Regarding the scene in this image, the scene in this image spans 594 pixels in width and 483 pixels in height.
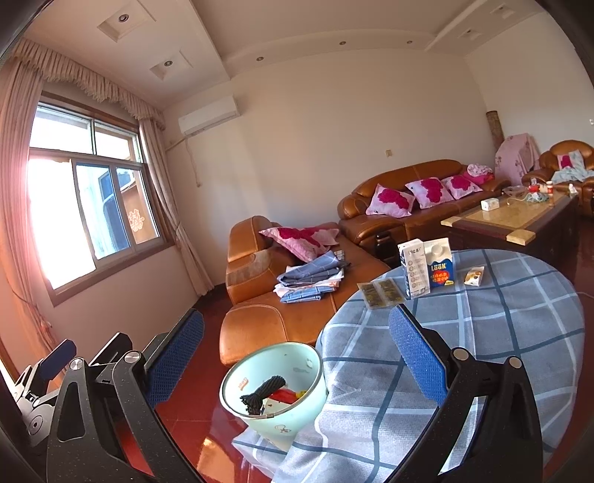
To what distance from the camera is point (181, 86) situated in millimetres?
2162

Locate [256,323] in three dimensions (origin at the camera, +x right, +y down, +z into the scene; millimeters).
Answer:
(-185, 394, 1083)

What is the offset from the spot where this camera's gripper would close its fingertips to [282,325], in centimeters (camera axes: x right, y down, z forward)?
(-5.3, 34.5, 90.2)

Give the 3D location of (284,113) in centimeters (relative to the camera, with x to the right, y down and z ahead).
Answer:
(-11.7, -166.3, 258.8)

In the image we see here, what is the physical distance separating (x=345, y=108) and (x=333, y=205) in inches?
52.00

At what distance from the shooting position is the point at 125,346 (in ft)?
0.380

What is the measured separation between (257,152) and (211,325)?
206.9 cm

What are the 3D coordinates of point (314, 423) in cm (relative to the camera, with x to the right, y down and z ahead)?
(3.4, 29.6, 29.2)

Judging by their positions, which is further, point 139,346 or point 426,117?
point 426,117

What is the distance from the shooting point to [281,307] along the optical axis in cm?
113.5

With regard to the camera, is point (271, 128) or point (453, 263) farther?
point (271, 128)

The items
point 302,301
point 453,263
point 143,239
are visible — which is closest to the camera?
point 453,263

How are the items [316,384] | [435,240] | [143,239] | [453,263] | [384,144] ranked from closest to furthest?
1. [316,384]
2. [435,240]
3. [453,263]
4. [143,239]
5. [384,144]

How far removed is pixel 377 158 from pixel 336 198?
2.588 ft

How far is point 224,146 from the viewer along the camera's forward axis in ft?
8.704

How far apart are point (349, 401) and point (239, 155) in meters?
2.866

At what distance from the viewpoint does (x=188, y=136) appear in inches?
102.39

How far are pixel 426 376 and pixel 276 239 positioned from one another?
5.450 feet

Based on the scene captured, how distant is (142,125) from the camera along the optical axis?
80.83 inches

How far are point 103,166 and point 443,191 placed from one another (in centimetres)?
352.2

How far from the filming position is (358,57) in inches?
93.62

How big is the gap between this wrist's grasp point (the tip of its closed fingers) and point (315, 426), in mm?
284

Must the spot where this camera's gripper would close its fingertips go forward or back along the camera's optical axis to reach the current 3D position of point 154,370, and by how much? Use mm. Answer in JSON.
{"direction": "back", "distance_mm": 62}

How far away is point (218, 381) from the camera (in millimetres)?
1209

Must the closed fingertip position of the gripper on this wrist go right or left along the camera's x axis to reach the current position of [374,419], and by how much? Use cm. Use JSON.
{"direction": "right", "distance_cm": 10.3}

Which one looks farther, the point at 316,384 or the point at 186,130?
the point at 186,130

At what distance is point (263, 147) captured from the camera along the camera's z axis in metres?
2.673
